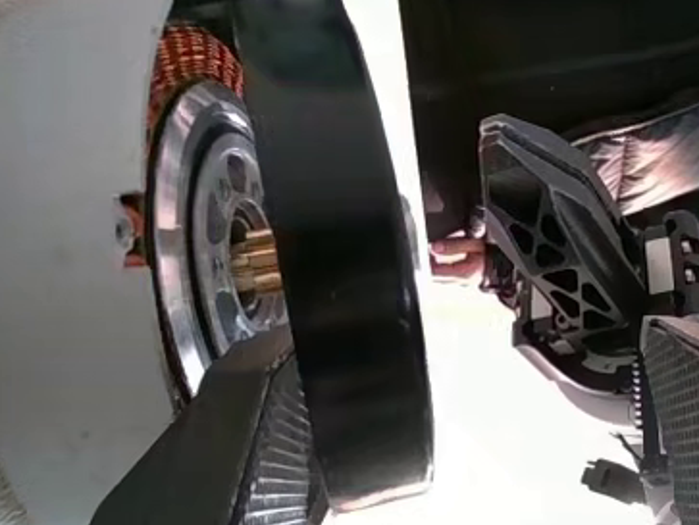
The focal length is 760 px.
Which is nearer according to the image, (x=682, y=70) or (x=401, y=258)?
(x=401, y=258)

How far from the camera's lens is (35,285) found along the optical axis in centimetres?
8.5

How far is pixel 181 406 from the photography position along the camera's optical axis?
0.289 ft

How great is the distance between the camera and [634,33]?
31.65 inches

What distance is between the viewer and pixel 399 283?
0.083m

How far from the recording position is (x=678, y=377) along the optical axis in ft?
0.307

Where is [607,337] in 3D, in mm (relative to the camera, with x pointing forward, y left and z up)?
(209, -73, -22)

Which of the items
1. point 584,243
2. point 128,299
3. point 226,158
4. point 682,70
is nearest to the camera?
point 128,299

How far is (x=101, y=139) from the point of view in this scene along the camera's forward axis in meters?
0.087

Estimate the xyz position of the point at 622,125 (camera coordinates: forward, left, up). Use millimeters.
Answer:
(845, -312, 155)

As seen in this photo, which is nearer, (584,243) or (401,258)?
(401,258)

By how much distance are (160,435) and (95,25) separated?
0.051 m

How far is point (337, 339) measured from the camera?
3.31 inches

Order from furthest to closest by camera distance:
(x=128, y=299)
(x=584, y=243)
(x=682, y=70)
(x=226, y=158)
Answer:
(x=682, y=70)
(x=584, y=243)
(x=226, y=158)
(x=128, y=299)

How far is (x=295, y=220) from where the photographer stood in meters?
0.084

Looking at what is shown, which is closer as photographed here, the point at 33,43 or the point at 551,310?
the point at 33,43

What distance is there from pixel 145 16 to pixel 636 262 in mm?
160

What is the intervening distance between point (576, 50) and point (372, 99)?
778 millimetres

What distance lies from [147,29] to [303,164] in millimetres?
26

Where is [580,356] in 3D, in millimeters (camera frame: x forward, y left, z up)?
(214, -67, -28)

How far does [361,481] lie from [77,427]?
0.034 metres

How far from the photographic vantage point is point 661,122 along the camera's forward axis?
84.2 cm
